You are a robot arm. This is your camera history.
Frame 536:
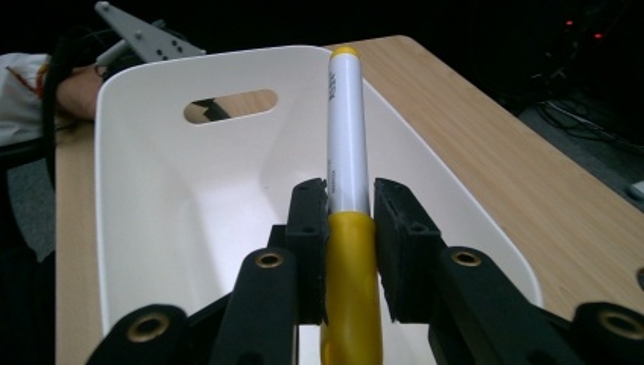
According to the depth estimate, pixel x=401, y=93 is 510 mm from the camera.
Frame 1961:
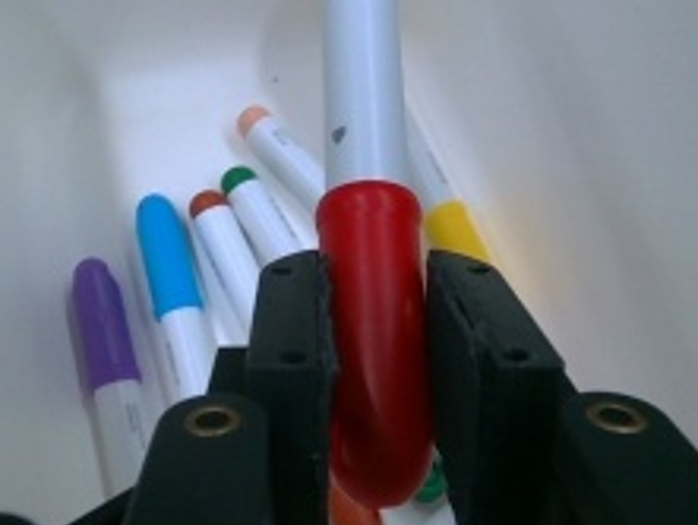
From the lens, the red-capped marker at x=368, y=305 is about 97 mm away.
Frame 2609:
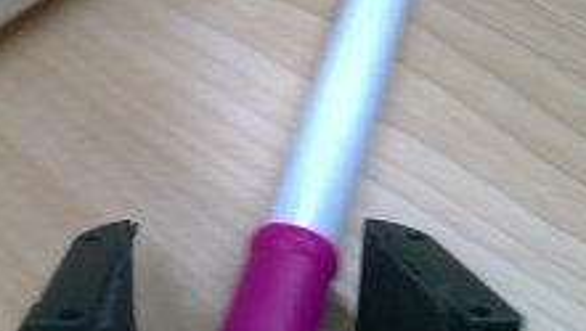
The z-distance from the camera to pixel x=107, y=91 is 131 mm.
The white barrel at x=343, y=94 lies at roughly 126 mm from the camera.
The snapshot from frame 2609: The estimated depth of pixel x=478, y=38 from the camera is 155 mm.
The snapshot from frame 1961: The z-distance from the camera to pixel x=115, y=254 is 248 mm.
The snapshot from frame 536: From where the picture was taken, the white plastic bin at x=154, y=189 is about 280 mm away.
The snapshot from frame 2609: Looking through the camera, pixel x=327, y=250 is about 98 mm away.
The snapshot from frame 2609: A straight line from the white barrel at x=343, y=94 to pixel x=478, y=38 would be 48 mm long.
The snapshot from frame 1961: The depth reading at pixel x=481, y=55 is 250 mm.
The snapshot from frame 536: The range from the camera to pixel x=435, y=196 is 207 mm.
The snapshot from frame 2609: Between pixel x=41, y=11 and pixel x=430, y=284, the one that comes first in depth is pixel x=430, y=284.
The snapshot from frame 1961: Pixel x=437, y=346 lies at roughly 92 mm from the camera.
